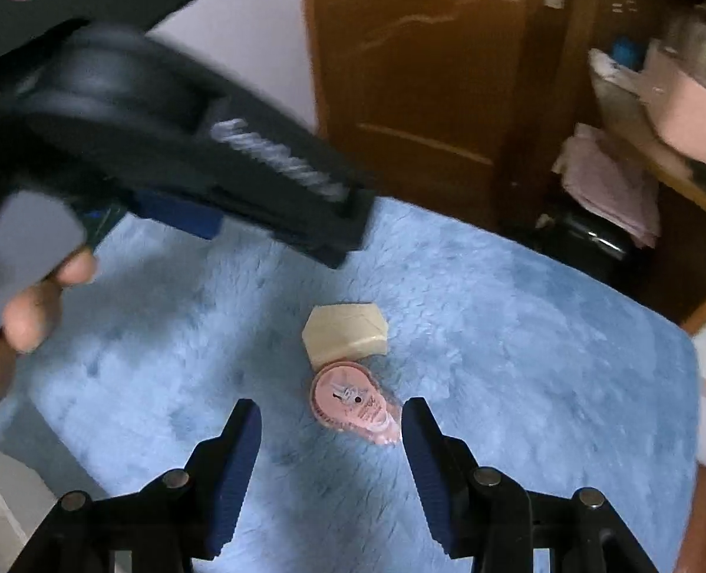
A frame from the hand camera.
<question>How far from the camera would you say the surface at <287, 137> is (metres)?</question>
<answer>The surface at <287, 137> lies at roughly 0.073 metres from the camera.</answer>
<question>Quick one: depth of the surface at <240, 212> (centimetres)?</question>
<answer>In this image, the depth of the surface at <240, 212> is roughly 8.6 centimetres.</answer>
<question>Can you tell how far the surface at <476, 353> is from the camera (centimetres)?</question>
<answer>The distance between the lens and the surface at <476, 353> is 25.8 centimetres.</answer>
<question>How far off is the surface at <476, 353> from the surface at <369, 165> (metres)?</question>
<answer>distance from the surface at <369, 165> to the surface at <476, 353> is roughly 1.296 metres</answer>
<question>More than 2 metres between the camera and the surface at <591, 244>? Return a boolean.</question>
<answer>false</answer>
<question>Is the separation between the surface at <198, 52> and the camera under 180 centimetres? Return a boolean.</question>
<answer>true</answer>
